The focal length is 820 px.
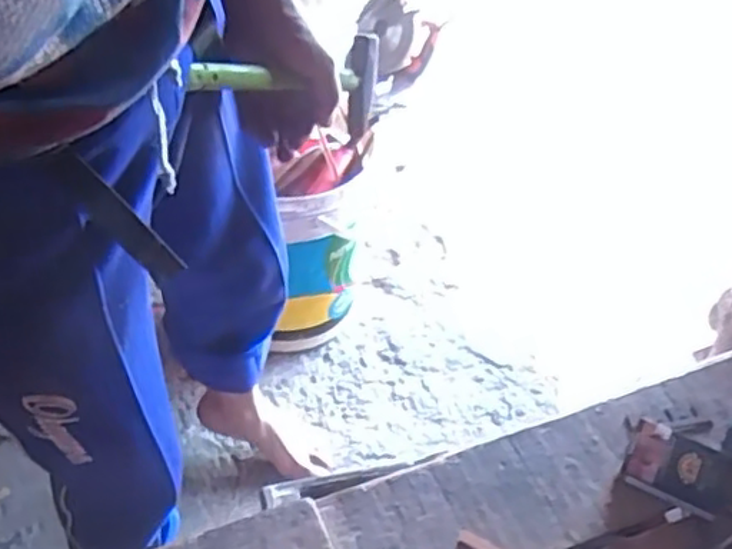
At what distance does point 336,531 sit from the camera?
28.70 inches

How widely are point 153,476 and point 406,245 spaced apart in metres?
0.978

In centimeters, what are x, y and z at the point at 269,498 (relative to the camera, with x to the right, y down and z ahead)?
(-11.9, 27.6, 100.9)

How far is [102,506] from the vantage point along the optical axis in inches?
31.65

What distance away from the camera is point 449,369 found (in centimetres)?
146.3

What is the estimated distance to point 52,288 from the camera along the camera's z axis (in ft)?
1.933

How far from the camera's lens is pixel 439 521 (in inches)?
29.22

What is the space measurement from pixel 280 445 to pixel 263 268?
0.448m

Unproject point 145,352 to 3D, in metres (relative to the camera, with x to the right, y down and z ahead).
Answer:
(-0.193, 0.068, 0.709)

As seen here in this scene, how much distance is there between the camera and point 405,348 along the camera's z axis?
4.908ft

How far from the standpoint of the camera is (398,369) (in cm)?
145.9

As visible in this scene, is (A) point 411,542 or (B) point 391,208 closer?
(A) point 411,542

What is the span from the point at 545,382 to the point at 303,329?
43.4cm

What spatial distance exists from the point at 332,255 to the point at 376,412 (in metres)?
0.284

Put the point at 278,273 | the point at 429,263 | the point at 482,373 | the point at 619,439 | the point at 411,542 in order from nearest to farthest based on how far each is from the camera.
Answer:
the point at 411,542, the point at 619,439, the point at 278,273, the point at 482,373, the point at 429,263

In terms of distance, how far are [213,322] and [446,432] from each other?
593mm

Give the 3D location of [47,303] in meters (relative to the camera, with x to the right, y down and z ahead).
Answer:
(-0.235, 0.022, 0.595)

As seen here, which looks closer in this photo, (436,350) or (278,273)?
(278,273)

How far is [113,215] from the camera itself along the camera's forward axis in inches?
21.49

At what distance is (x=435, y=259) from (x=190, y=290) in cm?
87.0

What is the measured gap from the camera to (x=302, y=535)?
0.715m

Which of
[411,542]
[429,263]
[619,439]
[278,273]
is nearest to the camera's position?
[411,542]

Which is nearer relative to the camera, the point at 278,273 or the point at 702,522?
the point at 702,522
